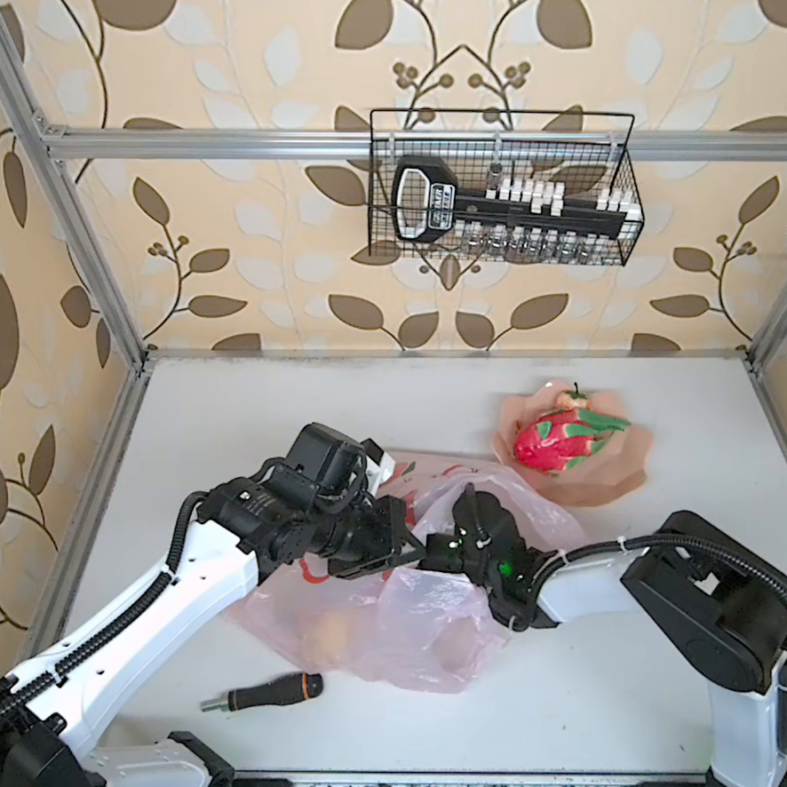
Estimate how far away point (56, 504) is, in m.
0.983
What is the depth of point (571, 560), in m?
0.670
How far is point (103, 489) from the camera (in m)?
1.074
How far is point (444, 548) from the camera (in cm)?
80.5
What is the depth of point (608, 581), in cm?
58.9
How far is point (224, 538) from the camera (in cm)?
52.7
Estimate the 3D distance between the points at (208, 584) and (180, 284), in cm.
79.7
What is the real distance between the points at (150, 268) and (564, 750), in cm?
97.2
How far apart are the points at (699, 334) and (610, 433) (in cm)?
34.9
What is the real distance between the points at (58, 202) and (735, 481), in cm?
113.3
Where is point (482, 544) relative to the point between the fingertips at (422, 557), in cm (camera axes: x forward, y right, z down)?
-3.6, 6.6, -2.1
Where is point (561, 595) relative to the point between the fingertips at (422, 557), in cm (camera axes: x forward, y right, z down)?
-7.7, 14.3, 2.4
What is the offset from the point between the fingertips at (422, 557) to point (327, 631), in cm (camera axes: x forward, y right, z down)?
6.1, -11.7, 10.6
